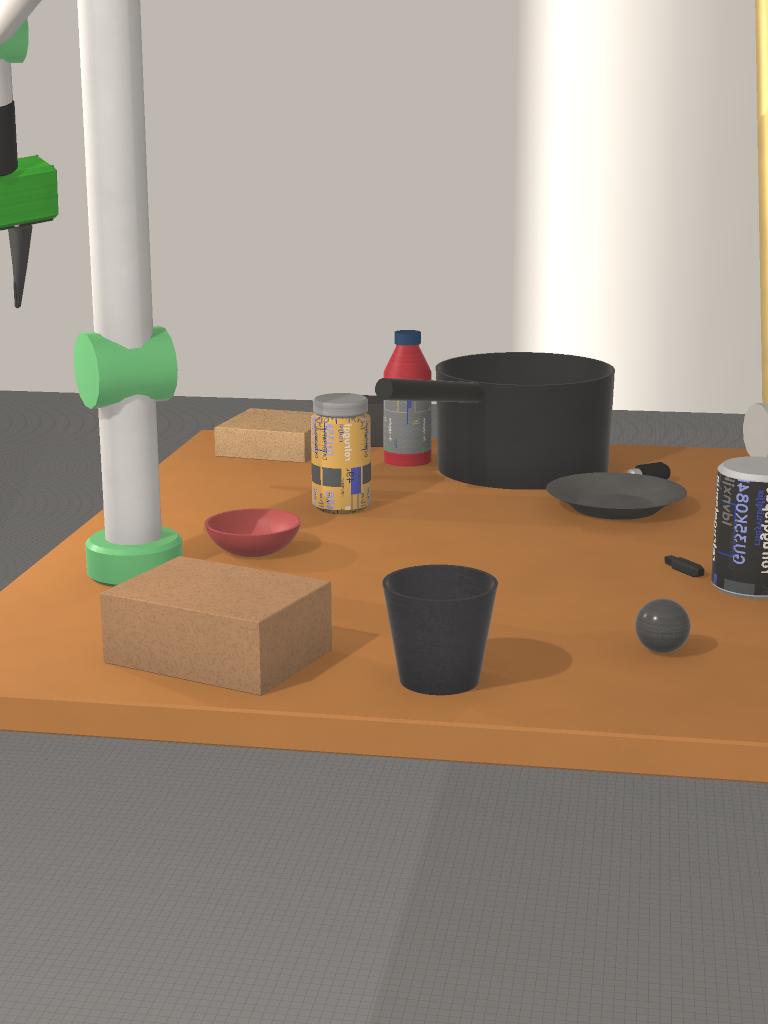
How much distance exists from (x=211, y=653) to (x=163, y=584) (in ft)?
0.278

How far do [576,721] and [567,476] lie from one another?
60.4 centimetres

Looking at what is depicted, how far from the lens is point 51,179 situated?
161.7 cm

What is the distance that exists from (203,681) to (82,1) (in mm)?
557

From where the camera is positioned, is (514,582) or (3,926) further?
(3,926)

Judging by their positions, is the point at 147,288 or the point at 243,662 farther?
the point at 147,288

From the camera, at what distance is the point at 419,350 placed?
1.773 m

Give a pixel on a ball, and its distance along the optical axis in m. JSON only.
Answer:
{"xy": [662, 625], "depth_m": 1.197}

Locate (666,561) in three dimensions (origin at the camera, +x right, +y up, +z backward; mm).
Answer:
(258, -45, -1430)

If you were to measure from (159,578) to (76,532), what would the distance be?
1.137ft

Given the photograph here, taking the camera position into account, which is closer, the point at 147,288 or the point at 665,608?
the point at 665,608

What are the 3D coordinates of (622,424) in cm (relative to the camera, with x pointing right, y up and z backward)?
(88.2, 32.4, -579.0)

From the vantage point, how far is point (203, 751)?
3051 millimetres

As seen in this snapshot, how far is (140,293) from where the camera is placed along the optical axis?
52.31 inches

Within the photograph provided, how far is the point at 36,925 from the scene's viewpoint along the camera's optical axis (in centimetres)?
243.7

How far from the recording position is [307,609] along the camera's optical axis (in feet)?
3.892

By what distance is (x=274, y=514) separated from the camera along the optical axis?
4.956 feet

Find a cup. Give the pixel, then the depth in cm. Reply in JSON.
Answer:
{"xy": [439, 628], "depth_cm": 111.7}

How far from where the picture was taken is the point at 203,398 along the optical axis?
20.567ft
